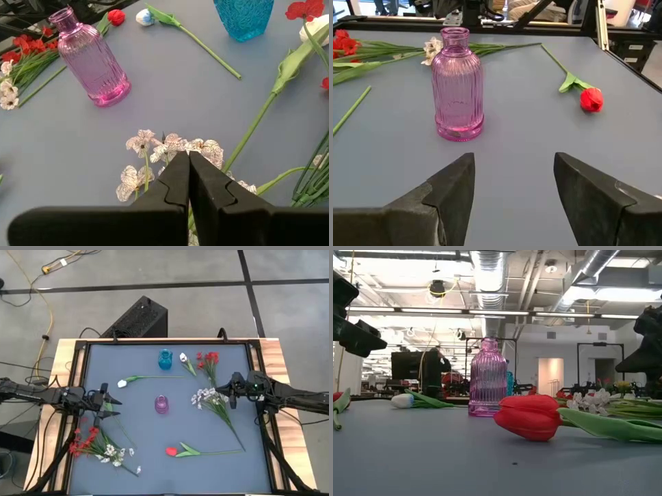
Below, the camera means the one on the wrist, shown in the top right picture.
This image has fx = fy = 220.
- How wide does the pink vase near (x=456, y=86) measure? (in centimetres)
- 5.9 cm
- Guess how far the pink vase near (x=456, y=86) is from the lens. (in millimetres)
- 247 mm
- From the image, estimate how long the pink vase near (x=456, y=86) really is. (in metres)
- 0.134 m
